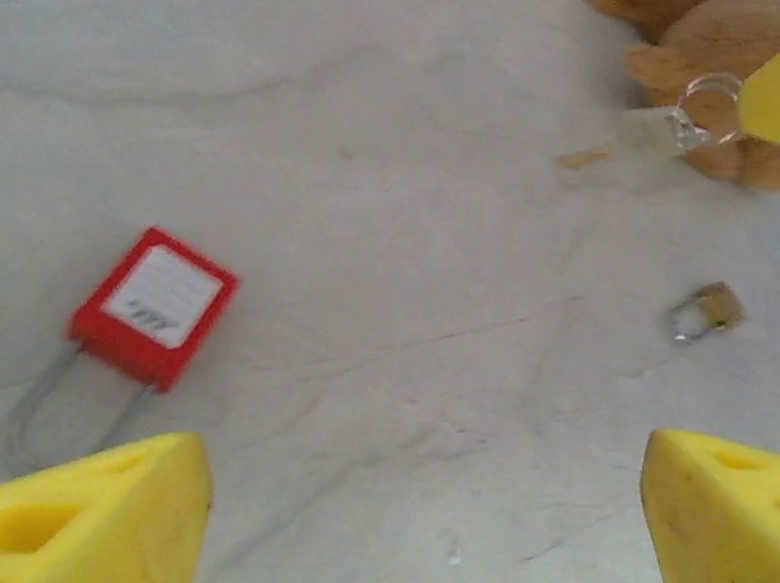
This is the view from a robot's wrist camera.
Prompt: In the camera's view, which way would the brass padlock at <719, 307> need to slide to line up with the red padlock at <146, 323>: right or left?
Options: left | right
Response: left

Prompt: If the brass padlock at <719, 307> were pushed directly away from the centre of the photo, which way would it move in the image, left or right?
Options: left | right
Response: right

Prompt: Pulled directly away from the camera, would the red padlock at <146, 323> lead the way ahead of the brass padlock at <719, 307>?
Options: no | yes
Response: no

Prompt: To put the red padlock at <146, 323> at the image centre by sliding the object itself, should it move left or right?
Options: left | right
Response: right

